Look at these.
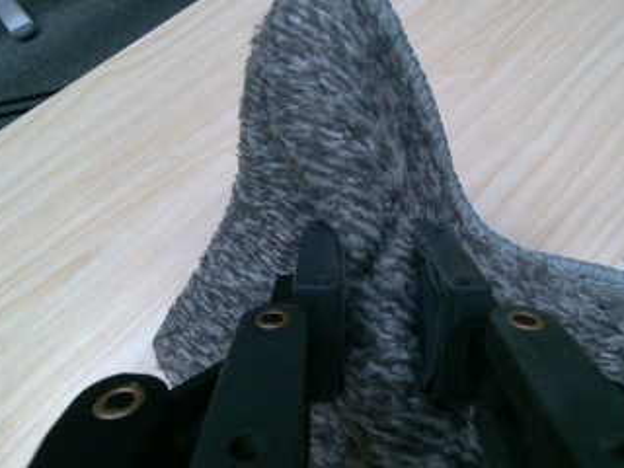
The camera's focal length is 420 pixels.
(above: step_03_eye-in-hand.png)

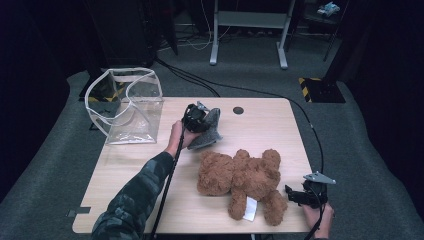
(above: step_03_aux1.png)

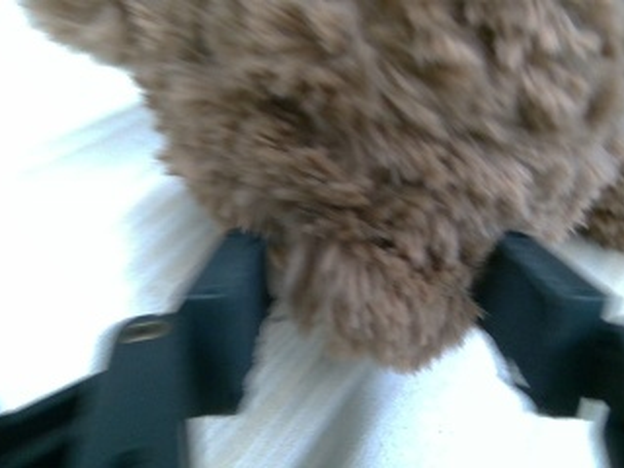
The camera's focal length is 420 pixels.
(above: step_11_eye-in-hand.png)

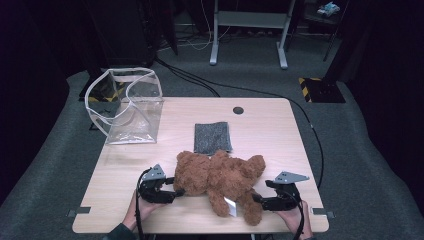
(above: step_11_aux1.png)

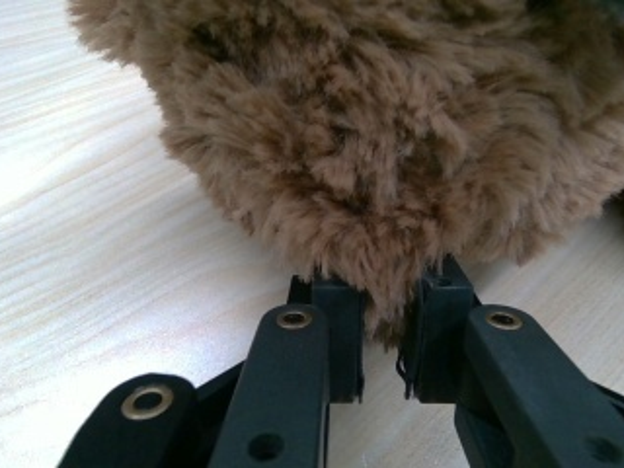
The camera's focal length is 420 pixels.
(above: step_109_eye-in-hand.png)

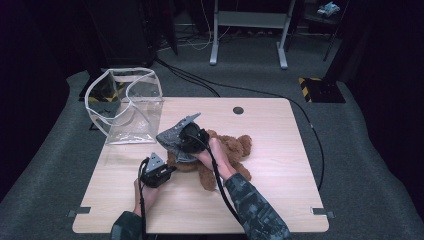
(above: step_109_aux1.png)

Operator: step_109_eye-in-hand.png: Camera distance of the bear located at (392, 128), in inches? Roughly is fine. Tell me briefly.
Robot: About 3 inches.
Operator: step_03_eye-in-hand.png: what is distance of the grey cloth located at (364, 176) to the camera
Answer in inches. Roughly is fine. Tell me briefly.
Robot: About 4 inches from the camera.
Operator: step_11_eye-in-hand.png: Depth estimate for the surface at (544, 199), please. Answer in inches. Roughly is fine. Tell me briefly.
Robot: Somewhere near 3 inches.
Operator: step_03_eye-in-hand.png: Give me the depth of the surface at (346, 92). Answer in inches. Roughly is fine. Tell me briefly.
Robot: Estimated at 4 inches.
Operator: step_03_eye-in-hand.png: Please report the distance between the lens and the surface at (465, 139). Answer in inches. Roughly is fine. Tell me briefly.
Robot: It's 9 inches away.
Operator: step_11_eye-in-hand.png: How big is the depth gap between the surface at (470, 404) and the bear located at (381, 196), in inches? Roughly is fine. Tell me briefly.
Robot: About 2 inches.
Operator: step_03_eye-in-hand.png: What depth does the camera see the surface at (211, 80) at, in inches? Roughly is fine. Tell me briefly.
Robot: Roughly 10 inches.
